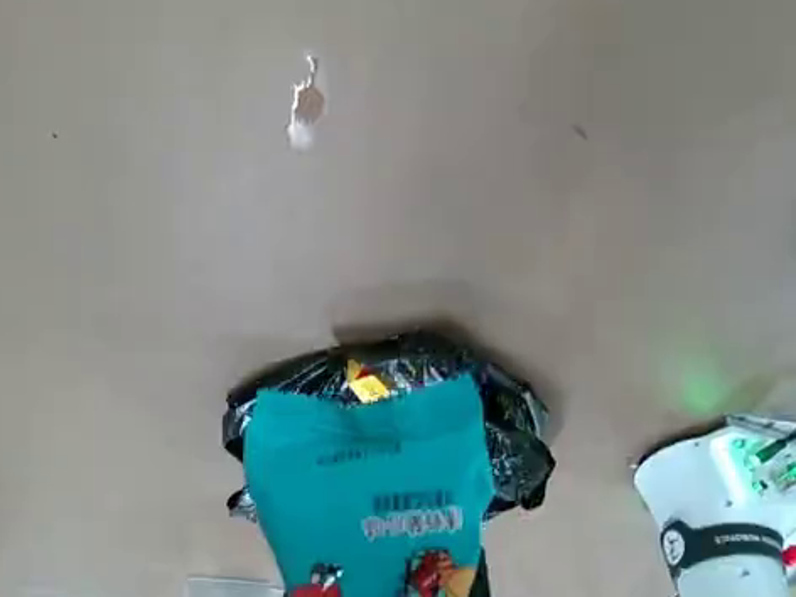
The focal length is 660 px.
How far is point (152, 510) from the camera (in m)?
0.863
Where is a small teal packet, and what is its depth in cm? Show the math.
Pixel: (373, 493)
Edges: (283, 572), (479, 558)
Span in the image = sqrt((479 - 283)^2 + (572 - 558)^2) = 196 px
Real span ≈ 3.6 cm
Distance = focal length * real span / span in the image = 660 * 3.6 / 196 = 12.1 cm
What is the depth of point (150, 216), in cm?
54.0
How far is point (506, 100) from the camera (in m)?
0.476
